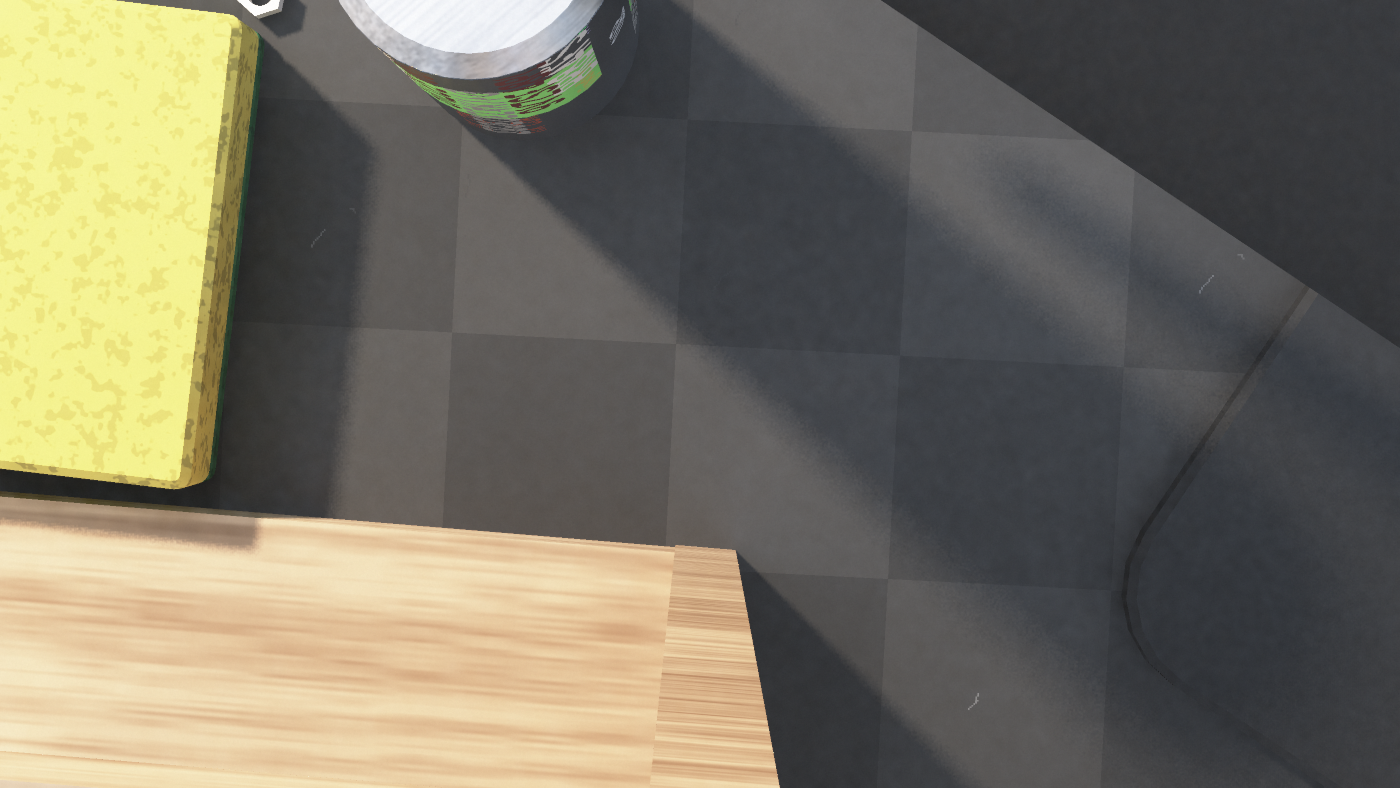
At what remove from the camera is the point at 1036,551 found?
543mm

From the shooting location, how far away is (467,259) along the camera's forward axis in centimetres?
54.1

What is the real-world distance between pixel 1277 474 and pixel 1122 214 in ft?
0.228

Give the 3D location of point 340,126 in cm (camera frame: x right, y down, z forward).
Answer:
(-8.3, -6.2, 54.0)

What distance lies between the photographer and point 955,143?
1.774 ft

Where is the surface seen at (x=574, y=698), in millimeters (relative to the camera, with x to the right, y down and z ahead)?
(-29, 69, 529)

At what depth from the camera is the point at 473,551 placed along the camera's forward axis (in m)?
0.529

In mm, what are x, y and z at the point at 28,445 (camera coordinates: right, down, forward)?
(-148, 11, 512)

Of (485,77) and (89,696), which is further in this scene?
(89,696)

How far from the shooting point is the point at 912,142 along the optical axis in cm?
54.1

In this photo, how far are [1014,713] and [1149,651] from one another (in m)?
0.035

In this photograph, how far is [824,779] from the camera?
54.4cm

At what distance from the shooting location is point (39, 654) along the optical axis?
1.735 feet

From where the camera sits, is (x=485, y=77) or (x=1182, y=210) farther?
(x=1182, y=210)

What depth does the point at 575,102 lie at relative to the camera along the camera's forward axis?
1.610 feet

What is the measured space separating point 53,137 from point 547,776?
180mm

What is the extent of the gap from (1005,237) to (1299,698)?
0.125m

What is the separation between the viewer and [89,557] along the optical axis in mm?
529

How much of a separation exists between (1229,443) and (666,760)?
0.297m

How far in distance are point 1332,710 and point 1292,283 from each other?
3.89 inches
